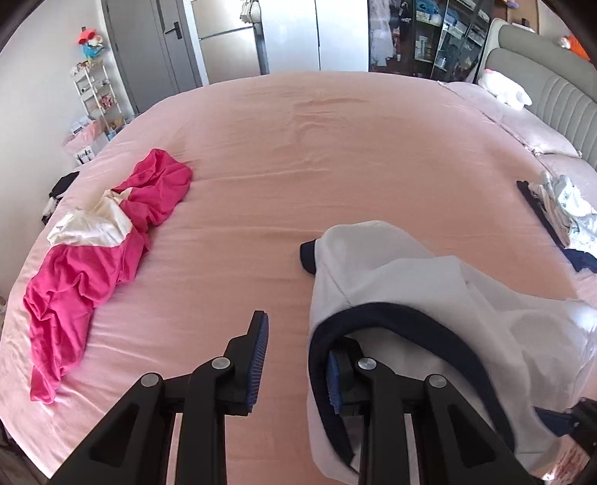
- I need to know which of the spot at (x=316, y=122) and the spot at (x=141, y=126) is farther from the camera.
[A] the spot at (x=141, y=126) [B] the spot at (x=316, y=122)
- [A] the spot at (x=141, y=126)
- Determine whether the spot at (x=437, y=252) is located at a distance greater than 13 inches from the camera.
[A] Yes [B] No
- [B] No
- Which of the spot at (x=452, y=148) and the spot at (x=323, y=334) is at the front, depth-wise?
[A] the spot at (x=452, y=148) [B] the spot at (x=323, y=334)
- [B] the spot at (x=323, y=334)
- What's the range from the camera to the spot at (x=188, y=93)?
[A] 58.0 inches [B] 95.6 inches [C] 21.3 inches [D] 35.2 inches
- [D] 35.2 inches
